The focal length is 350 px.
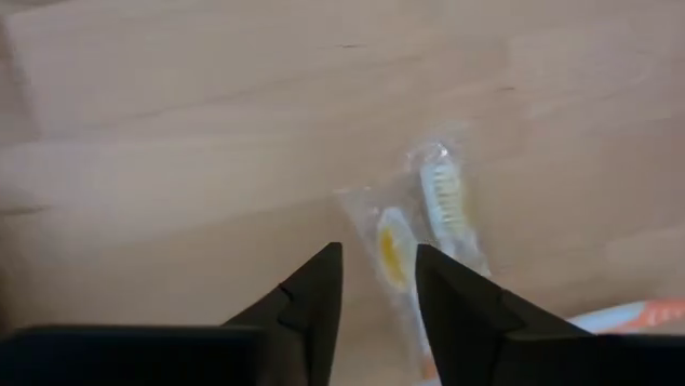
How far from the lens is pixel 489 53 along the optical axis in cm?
14.4

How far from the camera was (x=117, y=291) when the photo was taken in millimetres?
148

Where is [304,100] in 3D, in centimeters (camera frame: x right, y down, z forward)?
(-1.6, -3.8, 14.3)

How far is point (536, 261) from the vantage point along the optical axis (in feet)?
0.504

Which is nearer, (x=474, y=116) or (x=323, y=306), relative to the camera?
(x=323, y=306)

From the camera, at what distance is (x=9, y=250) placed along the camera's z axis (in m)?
0.143

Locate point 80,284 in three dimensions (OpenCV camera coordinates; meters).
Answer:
(-0.111, 0.039, 0.147)

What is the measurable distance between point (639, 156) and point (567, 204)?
0.038m

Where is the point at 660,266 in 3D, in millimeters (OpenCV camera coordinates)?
(145, 34, 156)

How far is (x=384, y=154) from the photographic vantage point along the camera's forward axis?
147 mm

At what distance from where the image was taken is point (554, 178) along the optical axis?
150 millimetres

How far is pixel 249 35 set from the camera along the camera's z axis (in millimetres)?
140

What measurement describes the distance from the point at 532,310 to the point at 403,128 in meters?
0.096

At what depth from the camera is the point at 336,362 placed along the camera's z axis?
0.508 feet

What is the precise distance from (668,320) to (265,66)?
214 mm

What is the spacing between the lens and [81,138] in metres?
0.141

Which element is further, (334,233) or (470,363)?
(334,233)

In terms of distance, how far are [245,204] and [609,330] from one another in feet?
0.564

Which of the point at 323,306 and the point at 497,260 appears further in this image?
the point at 497,260

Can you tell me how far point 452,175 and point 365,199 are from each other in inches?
1.50

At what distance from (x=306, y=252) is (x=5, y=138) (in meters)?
0.129
